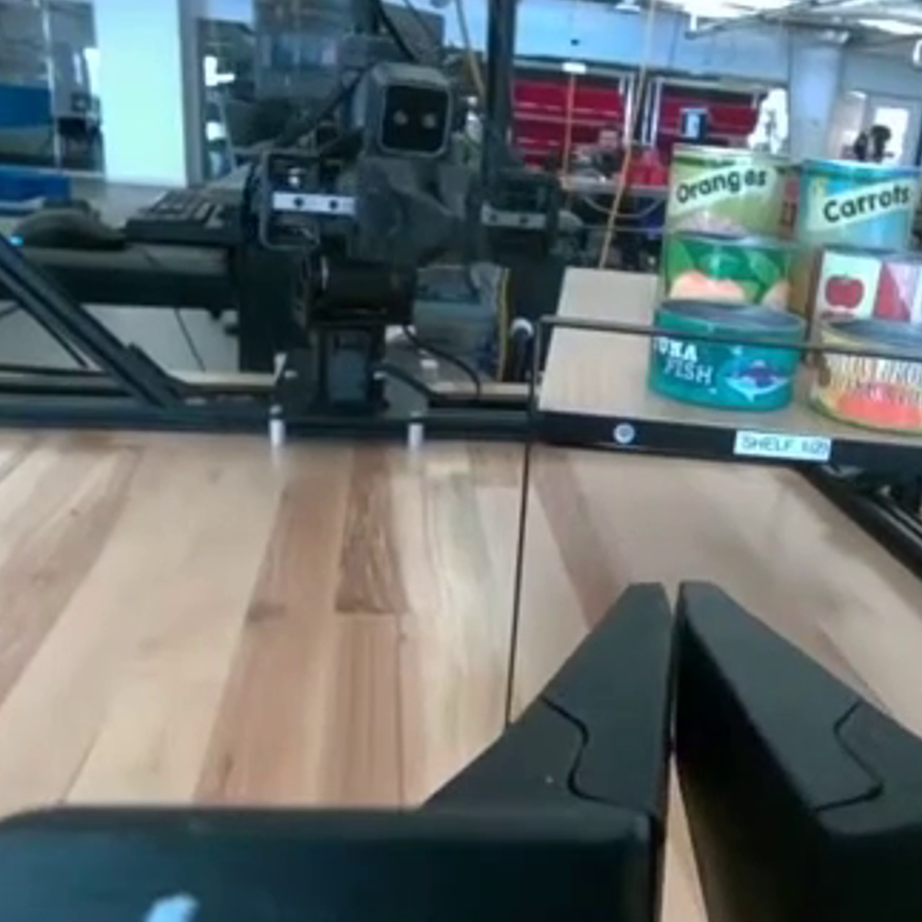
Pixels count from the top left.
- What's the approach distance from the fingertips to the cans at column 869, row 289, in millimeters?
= 343
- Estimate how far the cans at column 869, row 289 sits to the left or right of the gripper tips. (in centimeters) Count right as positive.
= +12.2
